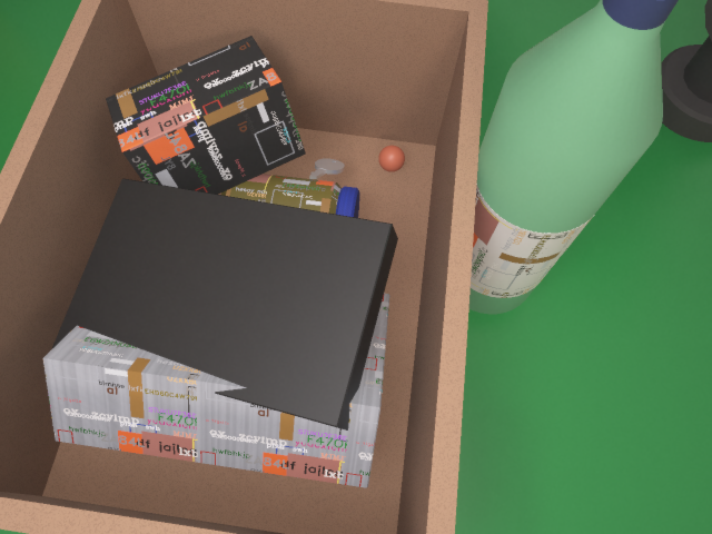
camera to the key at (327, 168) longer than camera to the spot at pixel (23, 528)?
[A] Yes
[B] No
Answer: [A]
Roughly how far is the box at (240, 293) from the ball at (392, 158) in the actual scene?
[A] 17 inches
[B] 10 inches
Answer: [B]
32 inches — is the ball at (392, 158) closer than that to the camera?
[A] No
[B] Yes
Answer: [B]
